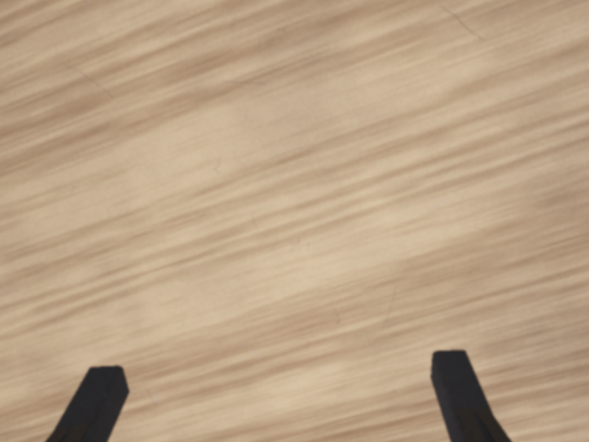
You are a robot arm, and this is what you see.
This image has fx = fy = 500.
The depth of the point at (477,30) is 16 cm.
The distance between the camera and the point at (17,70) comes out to 18 cm.
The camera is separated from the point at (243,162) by 18 cm.
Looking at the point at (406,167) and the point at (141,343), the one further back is the point at (141,343).
